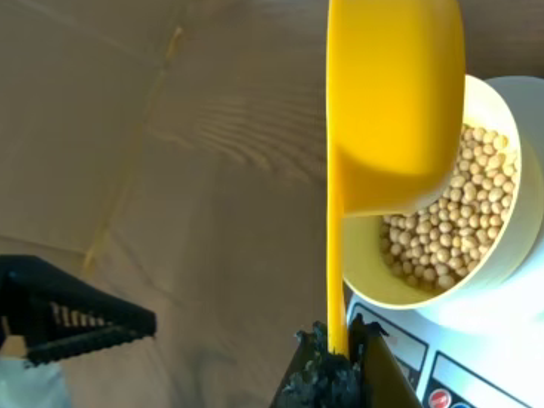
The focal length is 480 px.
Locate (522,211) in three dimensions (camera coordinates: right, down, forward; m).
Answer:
(0.103, 0.003, 0.186)

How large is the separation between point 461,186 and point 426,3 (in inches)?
6.27

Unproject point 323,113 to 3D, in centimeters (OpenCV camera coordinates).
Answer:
(5.1, -8.6, 45.5)

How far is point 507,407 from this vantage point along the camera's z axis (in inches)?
8.58

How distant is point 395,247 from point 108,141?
2.520 ft

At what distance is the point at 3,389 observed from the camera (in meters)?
0.937

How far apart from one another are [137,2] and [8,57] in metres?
0.232

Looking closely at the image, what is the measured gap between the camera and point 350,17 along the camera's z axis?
0.100 metres

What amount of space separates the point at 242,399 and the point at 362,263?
0.770 feet

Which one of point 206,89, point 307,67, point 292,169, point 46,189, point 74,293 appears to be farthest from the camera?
point 46,189

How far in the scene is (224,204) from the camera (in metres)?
0.567

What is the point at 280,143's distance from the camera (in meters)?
0.505

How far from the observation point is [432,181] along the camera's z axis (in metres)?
0.102

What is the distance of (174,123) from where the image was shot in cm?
79.5

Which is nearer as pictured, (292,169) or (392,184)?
(392,184)

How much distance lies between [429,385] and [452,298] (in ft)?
0.274

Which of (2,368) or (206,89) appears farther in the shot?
(2,368)

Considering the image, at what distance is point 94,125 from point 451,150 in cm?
88.8

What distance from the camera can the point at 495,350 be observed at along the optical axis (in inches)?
8.98

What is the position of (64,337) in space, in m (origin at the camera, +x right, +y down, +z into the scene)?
(-0.117, 0.076, 0.289)

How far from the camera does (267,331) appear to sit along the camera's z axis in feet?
1.408

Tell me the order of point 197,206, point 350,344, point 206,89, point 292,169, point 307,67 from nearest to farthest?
point 350,344 → point 292,169 → point 307,67 → point 197,206 → point 206,89
